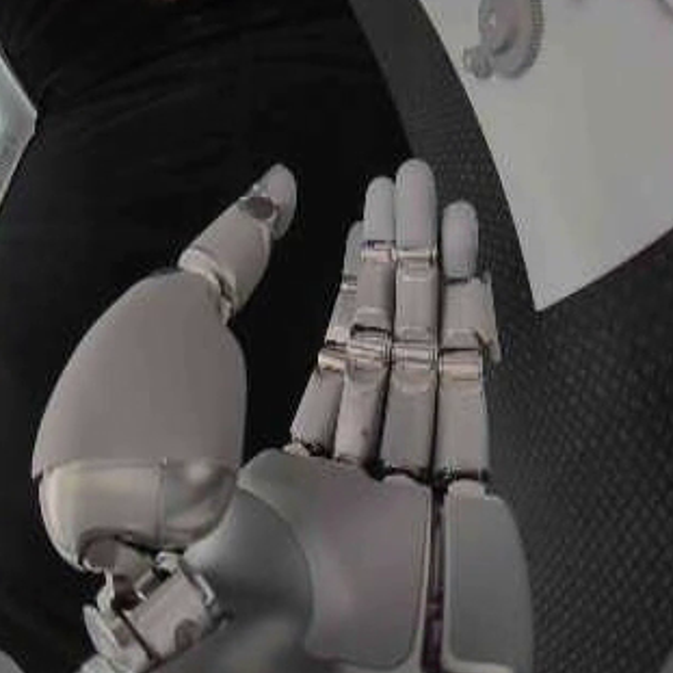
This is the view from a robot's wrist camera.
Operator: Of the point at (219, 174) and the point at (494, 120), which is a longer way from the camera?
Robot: the point at (219, 174)
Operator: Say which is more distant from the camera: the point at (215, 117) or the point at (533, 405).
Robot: the point at (215, 117)
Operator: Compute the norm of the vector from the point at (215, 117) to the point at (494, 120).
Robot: around 1045 mm
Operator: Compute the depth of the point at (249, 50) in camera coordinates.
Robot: around 968 mm
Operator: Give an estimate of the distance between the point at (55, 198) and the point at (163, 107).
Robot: around 577 mm
